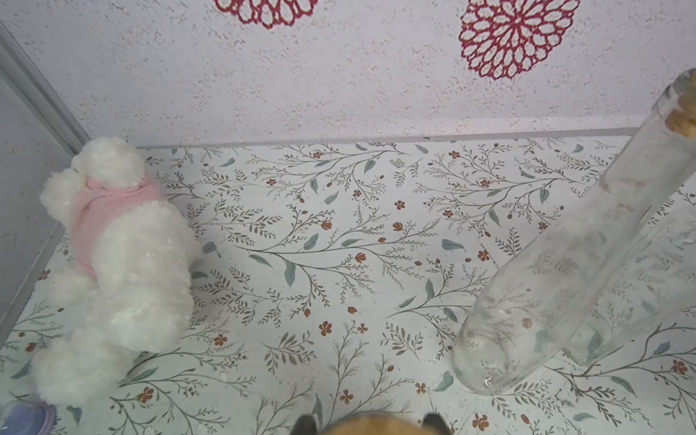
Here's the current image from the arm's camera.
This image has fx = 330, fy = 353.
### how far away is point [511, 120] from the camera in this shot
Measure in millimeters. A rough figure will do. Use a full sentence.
The depth of point [511, 120] is 629 mm.

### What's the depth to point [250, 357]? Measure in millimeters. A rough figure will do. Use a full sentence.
Point [250, 357] is at a depth of 394 mm.

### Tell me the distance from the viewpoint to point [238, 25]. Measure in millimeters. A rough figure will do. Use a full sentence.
From the viewpoint of this photo, point [238, 25] is 512 mm away.

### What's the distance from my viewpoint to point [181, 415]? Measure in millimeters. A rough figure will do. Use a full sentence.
In camera coordinates, point [181, 415] has a depth of 362 mm.

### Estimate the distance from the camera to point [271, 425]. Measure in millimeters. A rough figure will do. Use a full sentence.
Seen from the camera, point [271, 425] lies at a depth of 349 mm.

